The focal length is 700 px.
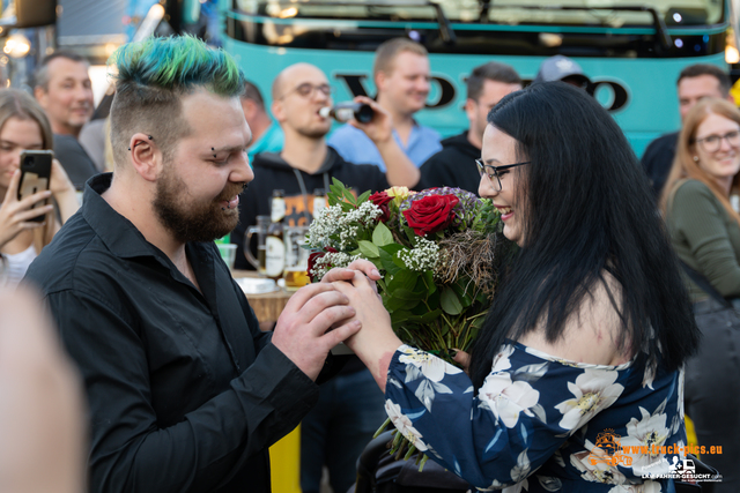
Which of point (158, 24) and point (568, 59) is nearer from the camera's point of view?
point (568, 59)

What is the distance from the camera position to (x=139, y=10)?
35.8 feet

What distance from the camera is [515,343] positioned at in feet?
5.27

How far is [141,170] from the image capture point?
1.78m

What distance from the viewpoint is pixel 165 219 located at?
1.81 meters

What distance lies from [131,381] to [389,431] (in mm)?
958

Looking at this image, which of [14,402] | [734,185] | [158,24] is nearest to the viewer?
[14,402]

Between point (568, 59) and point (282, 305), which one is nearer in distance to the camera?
point (282, 305)

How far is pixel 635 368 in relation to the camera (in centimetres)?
160

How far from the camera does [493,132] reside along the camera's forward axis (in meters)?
1.79

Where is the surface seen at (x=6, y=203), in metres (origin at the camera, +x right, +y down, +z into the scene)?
(-1.79, -0.21, 3.42)

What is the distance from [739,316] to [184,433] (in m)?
2.86

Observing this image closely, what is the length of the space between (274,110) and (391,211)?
2.80 m

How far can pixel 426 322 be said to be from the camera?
2.03m

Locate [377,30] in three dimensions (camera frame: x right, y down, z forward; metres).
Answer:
(0.06, -1.83, 5.89)

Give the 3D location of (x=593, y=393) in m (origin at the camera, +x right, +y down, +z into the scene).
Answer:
(0.50, 0.33, 1.55)

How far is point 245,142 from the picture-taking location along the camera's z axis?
1871 millimetres

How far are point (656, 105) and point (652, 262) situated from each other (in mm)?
4931

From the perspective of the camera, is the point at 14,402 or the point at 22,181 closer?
the point at 14,402

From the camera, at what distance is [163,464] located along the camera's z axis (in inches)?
60.1

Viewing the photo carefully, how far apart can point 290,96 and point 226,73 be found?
111 inches

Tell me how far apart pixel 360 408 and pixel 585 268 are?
226 cm

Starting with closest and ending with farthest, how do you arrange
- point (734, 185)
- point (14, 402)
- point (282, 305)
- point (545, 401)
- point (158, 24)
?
point (14, 402), point (545, 401), point (282, 305), point (734, 185), point (158, 24)
